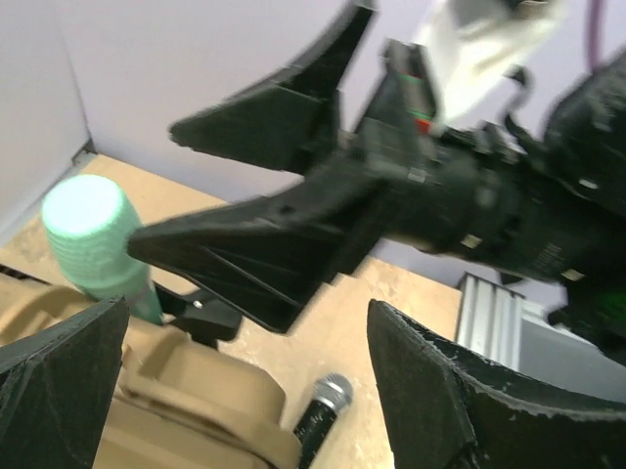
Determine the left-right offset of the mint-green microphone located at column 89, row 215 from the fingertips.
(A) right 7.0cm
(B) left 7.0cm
B
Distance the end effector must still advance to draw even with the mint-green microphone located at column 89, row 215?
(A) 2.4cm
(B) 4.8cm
B
